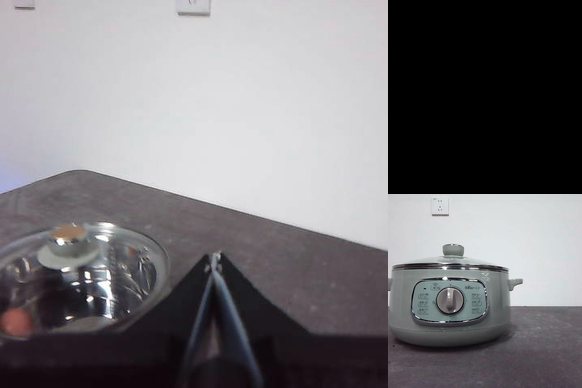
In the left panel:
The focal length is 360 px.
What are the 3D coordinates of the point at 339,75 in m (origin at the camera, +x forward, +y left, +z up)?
(0.718, -0.292, 0.238)

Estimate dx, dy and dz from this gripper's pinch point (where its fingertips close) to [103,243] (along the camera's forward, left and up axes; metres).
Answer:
(0.393, 0.136, -0.045)

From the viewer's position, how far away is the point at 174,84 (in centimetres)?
91.6

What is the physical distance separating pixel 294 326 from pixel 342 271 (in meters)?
0.700

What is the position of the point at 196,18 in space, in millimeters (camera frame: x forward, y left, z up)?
(830, -7, 399)

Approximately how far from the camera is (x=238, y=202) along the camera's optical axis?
0.943 meters

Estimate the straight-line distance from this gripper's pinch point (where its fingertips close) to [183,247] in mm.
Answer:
649

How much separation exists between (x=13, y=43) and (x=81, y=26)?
0.278 metres

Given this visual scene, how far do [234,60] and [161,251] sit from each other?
512 millimetres

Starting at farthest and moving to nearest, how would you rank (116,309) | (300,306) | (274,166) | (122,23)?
(122,23) → (274,166) → (300,306) → (116,309)

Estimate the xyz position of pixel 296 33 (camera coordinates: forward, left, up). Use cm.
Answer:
(73.3, -20.9, 32.7)

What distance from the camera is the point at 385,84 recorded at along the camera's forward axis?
0.681 metres

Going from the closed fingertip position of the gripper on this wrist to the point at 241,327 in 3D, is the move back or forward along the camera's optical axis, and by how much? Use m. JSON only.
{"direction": "back", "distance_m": 0.052}

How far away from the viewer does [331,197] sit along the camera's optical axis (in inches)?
32.09

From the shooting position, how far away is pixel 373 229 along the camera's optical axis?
791 mm

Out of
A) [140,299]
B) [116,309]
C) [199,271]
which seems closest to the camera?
[199,271]

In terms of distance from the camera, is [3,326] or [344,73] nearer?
[3,326]

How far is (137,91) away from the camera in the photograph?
3.207 feet

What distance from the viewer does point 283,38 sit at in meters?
0.750

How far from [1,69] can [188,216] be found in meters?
0.800

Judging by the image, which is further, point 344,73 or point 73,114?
point 73,114

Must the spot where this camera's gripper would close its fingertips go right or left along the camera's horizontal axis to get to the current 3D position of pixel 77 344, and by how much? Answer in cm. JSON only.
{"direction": "left", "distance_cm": 2.5}

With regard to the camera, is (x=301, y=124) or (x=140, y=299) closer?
(x=140, y=299)

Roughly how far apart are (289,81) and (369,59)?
0.160 m

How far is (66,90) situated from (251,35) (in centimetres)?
58.7

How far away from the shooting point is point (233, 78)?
2.737 feet

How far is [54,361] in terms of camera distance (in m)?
0.053
